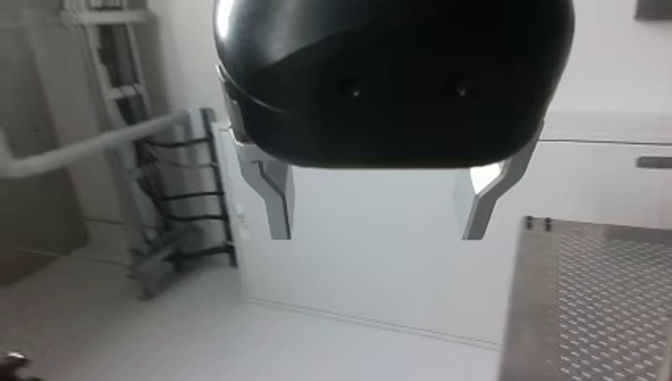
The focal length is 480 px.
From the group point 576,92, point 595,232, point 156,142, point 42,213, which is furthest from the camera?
point 42,213

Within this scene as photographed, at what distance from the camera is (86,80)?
1.680 m

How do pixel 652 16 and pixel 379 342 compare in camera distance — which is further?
pixel 379 342

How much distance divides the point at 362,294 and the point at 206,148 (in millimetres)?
862

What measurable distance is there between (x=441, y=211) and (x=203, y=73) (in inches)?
42.11

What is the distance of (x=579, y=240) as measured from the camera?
776 mm

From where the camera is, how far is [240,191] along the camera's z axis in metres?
1.697

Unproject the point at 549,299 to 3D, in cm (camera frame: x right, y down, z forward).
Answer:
(27.0, 12.2, 62.9)

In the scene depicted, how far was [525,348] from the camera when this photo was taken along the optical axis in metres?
0.544

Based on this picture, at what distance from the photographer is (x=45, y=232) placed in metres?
2.273

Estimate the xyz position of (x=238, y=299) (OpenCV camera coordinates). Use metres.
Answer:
(-0.413, 0.374, 1.929)

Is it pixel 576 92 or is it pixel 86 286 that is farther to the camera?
pixel 86 286

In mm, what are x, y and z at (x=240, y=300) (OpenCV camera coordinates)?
(-403, 377, 1912)

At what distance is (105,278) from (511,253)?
5.671 feet

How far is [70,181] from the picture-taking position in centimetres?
236.1

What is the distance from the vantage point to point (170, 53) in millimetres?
1869

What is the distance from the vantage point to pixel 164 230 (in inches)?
81.05

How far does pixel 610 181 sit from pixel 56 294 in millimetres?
2114

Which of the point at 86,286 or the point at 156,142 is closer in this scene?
the point at 156,142

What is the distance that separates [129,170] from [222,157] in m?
0.425

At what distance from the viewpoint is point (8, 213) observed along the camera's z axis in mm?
2108

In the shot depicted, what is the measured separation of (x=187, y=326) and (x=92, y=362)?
323 mm

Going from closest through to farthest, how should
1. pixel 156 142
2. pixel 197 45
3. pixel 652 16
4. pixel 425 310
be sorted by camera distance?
pixel 652 16 < pixel 425 310 < pixel 197 45 < pixel 156 142
